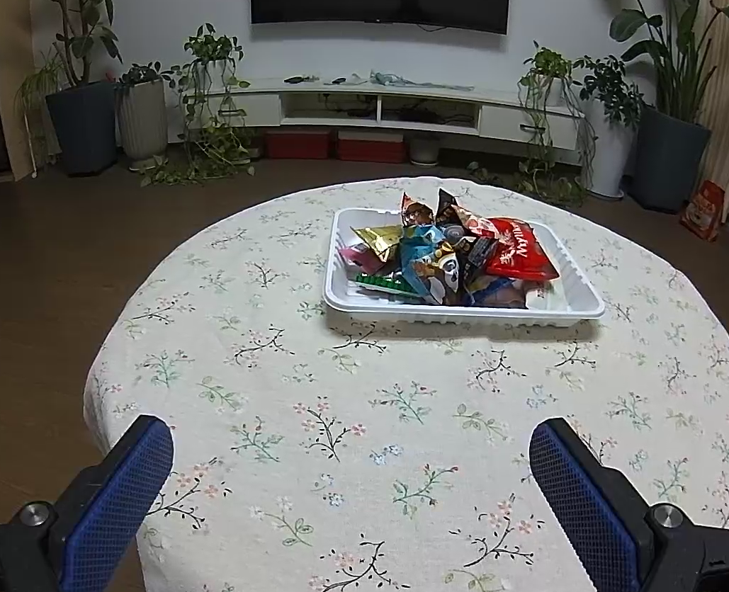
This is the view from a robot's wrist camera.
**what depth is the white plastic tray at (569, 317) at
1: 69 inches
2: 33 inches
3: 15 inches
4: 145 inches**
3: 15 inches

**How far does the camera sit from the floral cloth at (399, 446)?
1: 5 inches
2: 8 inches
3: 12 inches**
3: 12 inches

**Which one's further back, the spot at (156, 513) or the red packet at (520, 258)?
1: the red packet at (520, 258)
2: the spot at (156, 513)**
1: the red packet at (520, 258)

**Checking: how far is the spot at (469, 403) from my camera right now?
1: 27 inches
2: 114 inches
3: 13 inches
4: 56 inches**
3: 13 inches

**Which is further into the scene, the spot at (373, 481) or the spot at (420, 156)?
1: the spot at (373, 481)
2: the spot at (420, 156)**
2: the spot at (420, 156)

